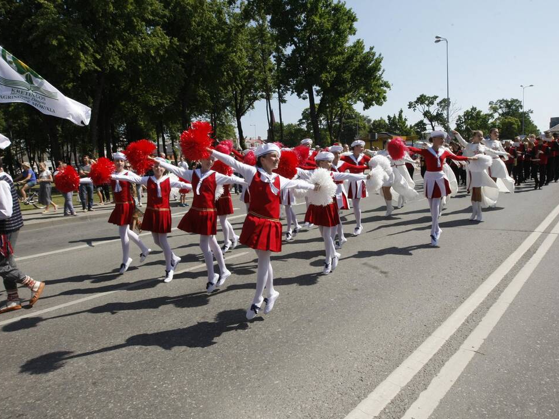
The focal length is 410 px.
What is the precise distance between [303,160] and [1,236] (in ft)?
13.2

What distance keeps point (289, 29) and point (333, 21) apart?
3687 millimetres

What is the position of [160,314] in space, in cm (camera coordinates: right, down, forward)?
(-137, 121, 475)

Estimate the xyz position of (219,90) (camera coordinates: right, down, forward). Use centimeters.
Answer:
(-475, -950, 3274)

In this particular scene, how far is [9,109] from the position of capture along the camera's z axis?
103 ft

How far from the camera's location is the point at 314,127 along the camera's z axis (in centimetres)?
3322

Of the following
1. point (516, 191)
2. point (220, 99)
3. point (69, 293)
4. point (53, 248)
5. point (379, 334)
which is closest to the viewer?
point (379, 334)

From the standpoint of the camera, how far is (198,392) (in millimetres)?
3124

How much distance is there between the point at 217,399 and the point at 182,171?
143 inches

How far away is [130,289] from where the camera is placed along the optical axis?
226 inches

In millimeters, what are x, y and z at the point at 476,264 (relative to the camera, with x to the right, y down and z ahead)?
(3001, 839, 6177)

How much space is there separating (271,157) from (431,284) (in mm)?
2752

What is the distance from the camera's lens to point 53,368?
11.9 ft

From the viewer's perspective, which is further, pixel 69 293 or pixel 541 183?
pixel 541 183

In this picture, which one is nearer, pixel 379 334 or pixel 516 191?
pixel 379 334

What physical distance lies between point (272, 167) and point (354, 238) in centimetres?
446

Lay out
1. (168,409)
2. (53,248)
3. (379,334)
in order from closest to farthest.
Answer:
1. (168,409)
2. (379,334)
3. (53,248)

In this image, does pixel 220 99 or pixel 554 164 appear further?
pixel 220 99

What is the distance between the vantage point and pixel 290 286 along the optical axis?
18.2 feet

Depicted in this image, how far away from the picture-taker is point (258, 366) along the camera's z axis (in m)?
3.47

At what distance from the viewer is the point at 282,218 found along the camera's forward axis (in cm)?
1127

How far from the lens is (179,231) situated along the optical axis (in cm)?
1008

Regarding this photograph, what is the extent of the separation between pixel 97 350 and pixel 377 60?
118ft
